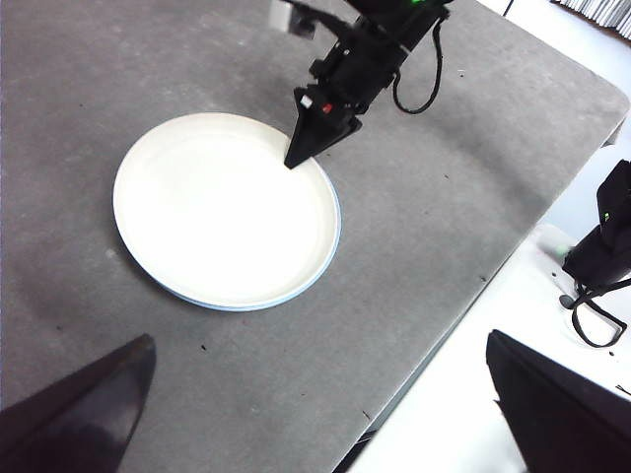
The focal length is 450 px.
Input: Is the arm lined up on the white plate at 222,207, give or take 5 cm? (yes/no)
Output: no
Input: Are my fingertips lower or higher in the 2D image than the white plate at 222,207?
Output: The fingertips are lower in the 2D image.
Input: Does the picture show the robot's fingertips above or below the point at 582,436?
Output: The robot's fingertips appear above the point at 582,436 in the picture.
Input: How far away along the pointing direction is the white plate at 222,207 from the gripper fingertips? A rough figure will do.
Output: Looks like 14 in.
